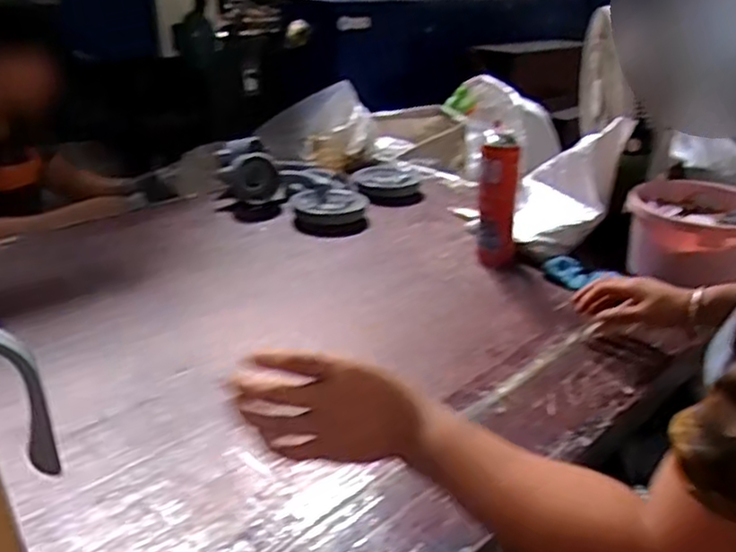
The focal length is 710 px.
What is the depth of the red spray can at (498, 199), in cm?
118.3
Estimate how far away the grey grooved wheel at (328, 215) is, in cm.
137.5
